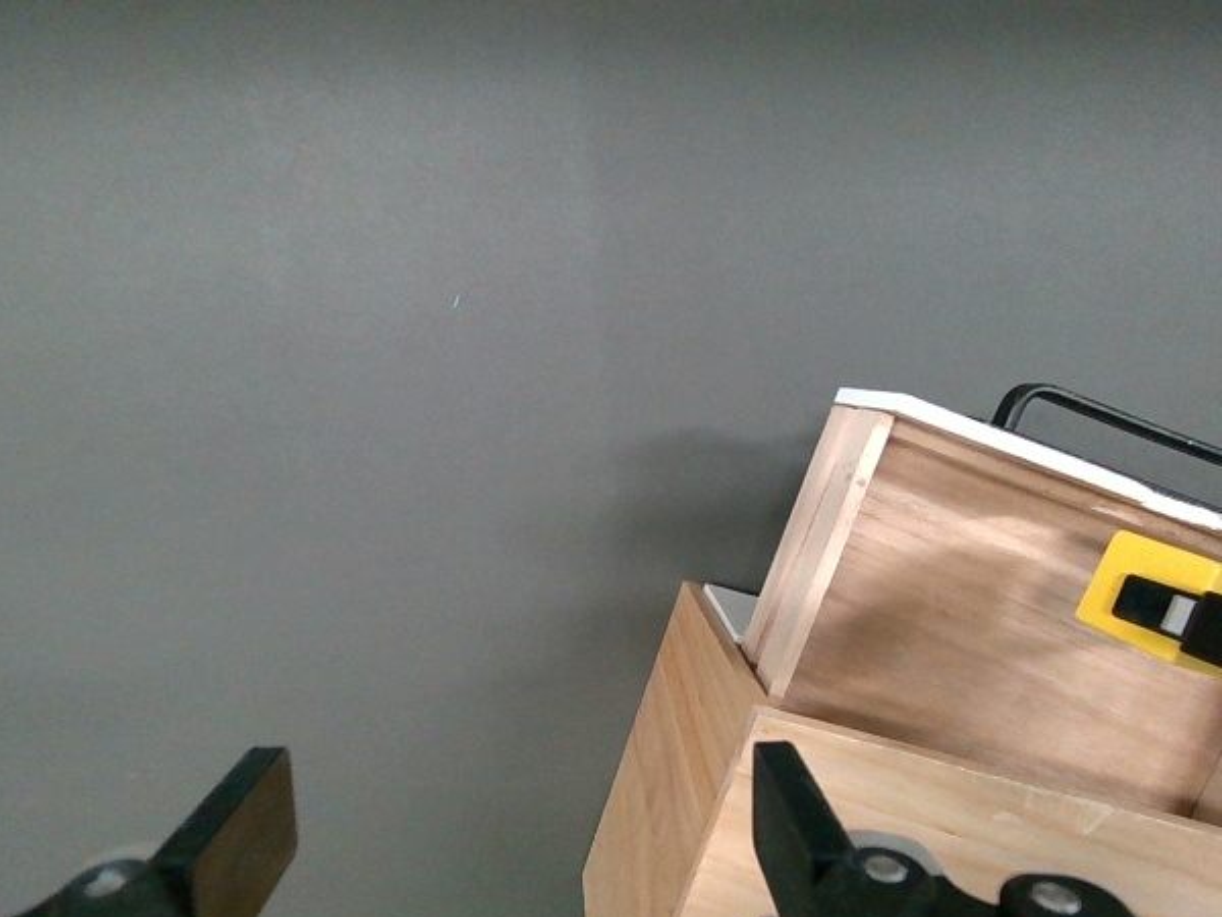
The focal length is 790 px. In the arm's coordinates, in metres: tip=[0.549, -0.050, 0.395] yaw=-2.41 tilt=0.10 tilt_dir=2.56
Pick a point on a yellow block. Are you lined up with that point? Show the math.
Yellow block: at (1178, 569)
Where the gripper would land: (548, 483)
Gap right in the image ≈ 0.292 m
Gap up in the image ≈ -0.012 m
Image right, in the arm's axes = (cos(yaw), sin(yaw)) = (cos(-2.41), sin(-2.41)) = (-0.744, -0.668)
Image up, in the arm's axes = (-sin(yaw), cos(yaw)) = (0.668, -0.744)
Move = gap right * image right + gap up * image up = 0.292 * (-0.744, -0.668) + (-0.012) * (0.668, -0.744) = (-0.225, -0.186) m
Target = tip + move = (0.549, -0.050) + (-0.225, -0.186) = (0.324, -0.236) m
Distance to move = sqrt((-0.225)^2 + (-0.186)^2) = 0.292 m
Lined up (within 0.02 m)? 0.292 >= 0.02, so no
